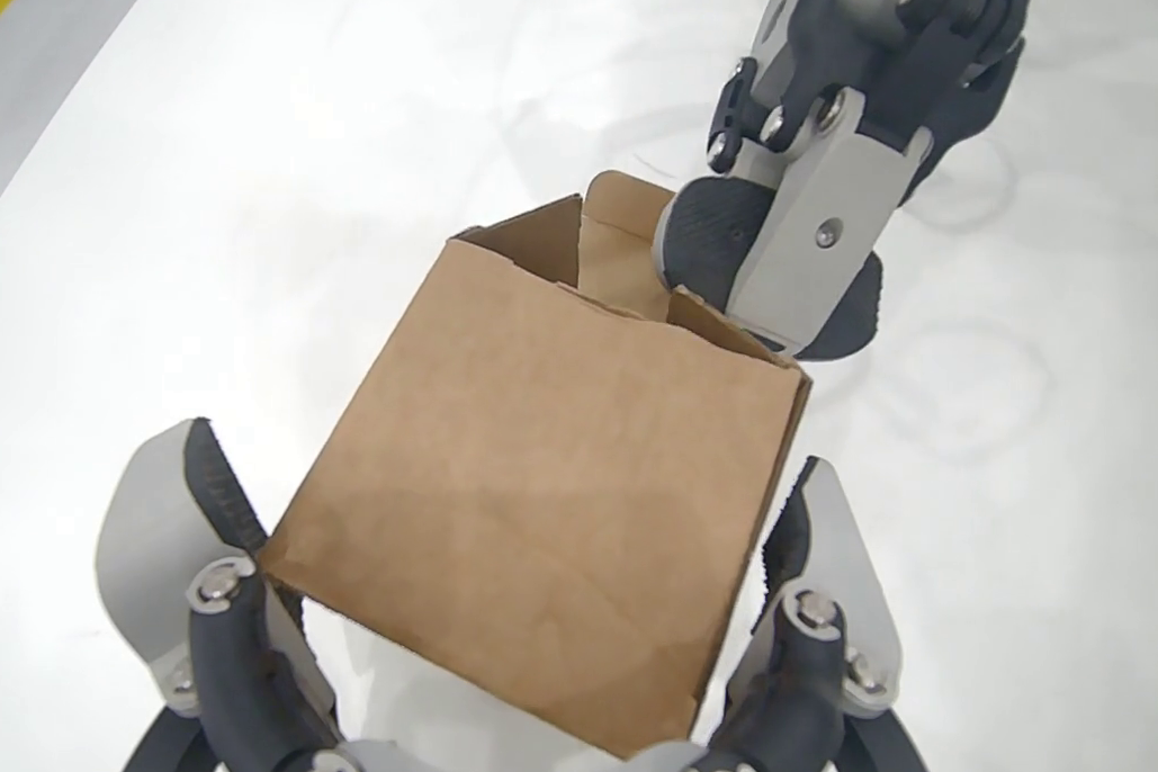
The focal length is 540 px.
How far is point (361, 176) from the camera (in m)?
0.23
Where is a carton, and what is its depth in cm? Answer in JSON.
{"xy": [560, 487], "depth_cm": 9.8}
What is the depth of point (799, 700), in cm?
6.9
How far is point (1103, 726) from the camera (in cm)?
15.4
